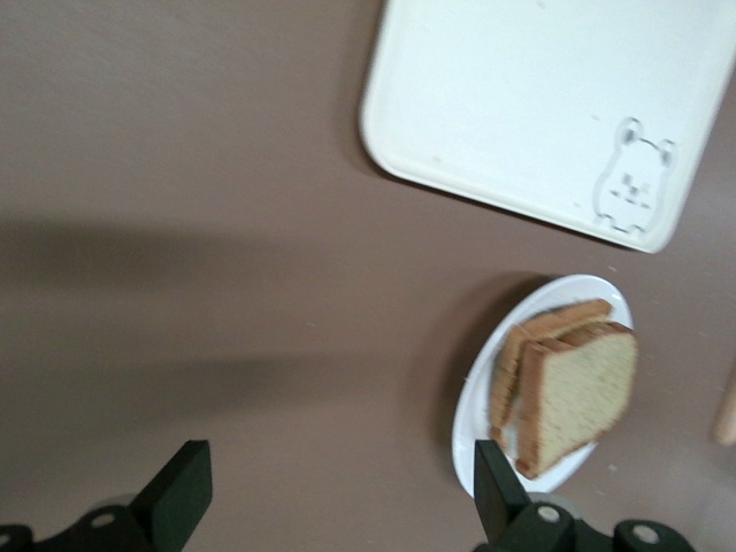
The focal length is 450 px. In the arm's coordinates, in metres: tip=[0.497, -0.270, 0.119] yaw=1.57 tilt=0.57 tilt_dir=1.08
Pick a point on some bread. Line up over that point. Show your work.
Bread: pixel (576, 378)
Where the gripper would land: (251, 327)
Error right in the image ~ 0.233 m
Error up in the image ~ -0.080 m
Image right, in the arm's axes = (cos(yaw), sin(yaw)) = (cos(1.57), sin(1.57)) = (0.001, 1.000)
Image up, in the arm's axes = (-sin(yaw), cos(yaw)) = (-1.000, 0.001)
Move = error right * image right + error up * image up = 0.233 * (0.001, 1.000) + (-0.080) * (-1.000, 0.001) = (0.080, 0.233) m
New position = tip + move = (0.497, -0.270) + (0.080, 0.233) = (0.577, -0.037) m
Length of the move = sqrt(0.080**2 + 0.233**2) = 0.246 m
Lined up before the move (within 0.02 m)? 0.246 >= 0.02, so no
